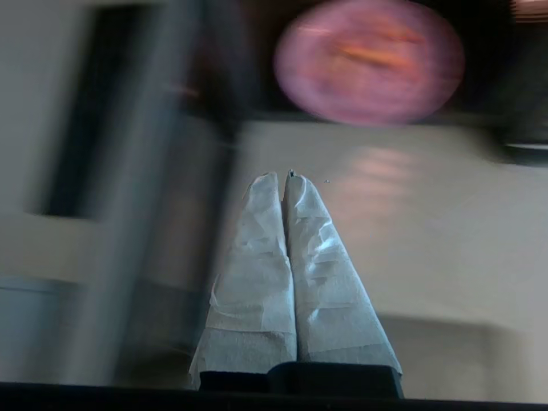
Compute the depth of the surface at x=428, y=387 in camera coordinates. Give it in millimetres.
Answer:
456 millimetres
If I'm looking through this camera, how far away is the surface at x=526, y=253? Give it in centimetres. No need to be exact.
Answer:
48 centimetres
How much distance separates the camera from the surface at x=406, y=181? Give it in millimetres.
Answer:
523 millimetres
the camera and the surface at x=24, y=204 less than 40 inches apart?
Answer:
yep
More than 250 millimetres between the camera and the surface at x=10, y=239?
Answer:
yep
